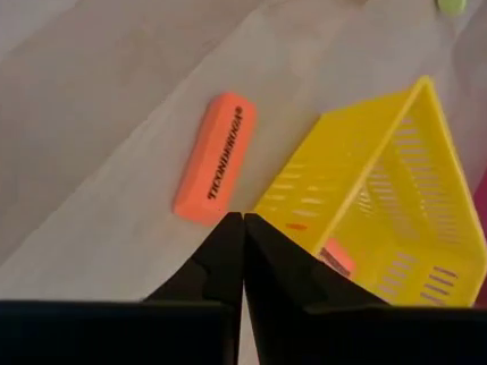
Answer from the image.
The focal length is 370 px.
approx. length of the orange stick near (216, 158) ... 5.9 centimetres
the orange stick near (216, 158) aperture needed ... 2.3 centimetres
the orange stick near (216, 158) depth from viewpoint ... 16.1 centimetres
